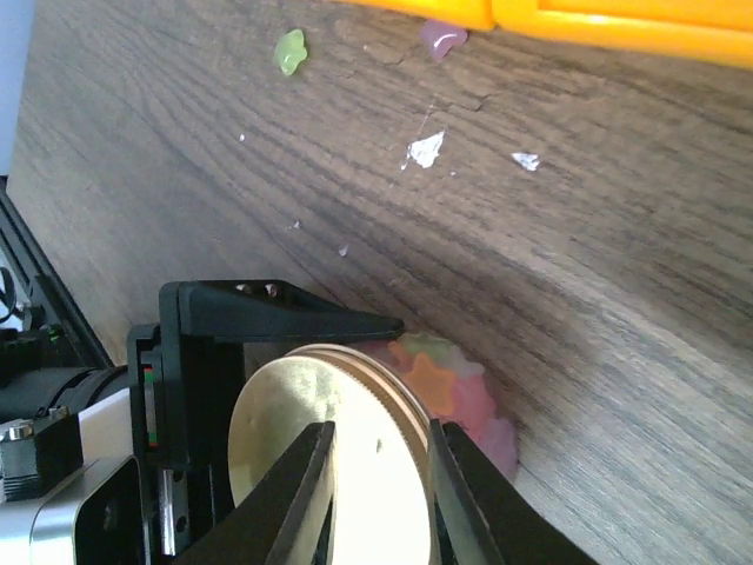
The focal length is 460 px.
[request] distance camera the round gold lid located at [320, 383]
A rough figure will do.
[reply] approximately 5 inches
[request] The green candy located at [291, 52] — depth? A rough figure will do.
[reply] approximately 9 inches
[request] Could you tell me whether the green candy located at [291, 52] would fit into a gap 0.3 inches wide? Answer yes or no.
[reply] no
